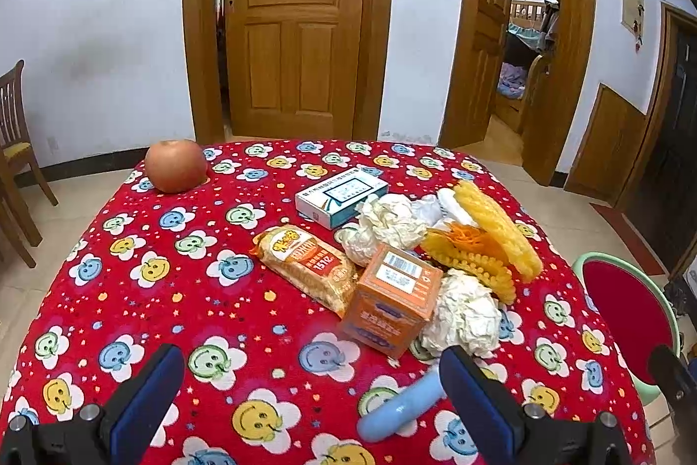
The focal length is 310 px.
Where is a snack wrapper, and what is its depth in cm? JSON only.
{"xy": [298, 256], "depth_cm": 23.0}
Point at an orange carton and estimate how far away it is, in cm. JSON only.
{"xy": [395, 296], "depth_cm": 15.8}
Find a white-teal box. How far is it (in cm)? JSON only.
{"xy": [331, 199], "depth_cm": 28.8}
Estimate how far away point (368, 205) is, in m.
0.207
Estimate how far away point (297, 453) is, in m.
0.143
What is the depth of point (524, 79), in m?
2.593
